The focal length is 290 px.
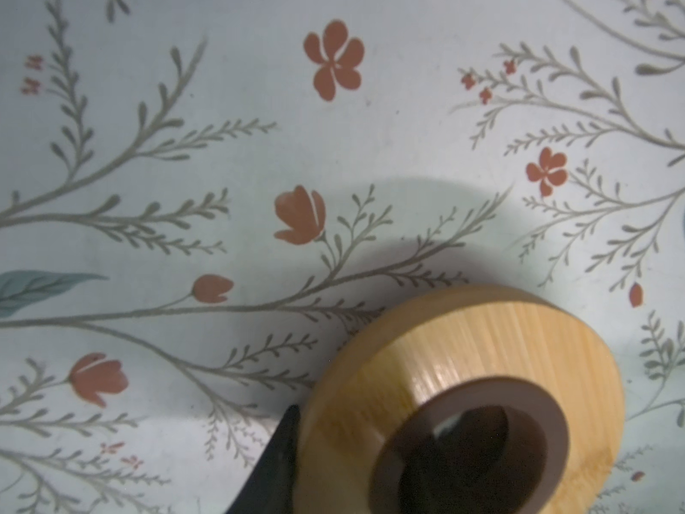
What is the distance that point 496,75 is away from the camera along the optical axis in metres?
0.084

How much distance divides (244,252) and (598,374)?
0.343 feet

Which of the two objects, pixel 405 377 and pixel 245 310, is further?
pixel 245 310

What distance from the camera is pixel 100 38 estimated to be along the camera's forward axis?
69 millimetres

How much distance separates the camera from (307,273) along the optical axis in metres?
0.089

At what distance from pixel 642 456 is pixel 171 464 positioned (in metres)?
0.202

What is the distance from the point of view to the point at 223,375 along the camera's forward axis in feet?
0.303

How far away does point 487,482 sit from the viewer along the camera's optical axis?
3.71 inches

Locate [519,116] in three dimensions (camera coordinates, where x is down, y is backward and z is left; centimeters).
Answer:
(-4.0, -8.7, -5.5)

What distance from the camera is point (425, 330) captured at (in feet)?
0.216

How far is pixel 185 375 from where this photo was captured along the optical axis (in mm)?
90

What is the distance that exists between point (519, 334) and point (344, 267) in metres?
0.050

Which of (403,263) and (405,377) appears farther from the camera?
(403,263)

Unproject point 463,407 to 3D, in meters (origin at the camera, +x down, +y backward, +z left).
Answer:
(0.036, -0.072, -0.031)

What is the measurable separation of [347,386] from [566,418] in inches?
2.57

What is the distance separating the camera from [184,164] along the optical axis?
78mm
